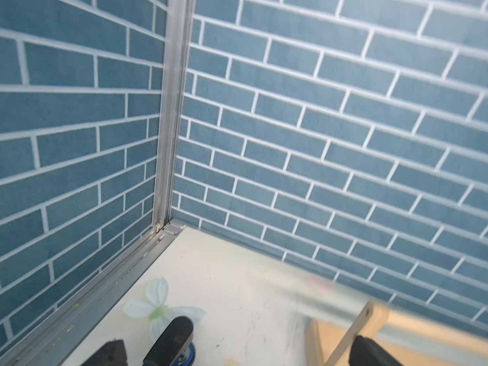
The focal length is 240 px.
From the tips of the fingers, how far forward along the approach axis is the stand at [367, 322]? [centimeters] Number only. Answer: 9.9
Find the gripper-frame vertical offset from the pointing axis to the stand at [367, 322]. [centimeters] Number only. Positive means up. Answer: -11.1
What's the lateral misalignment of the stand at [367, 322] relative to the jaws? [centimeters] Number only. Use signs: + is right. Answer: +12.6
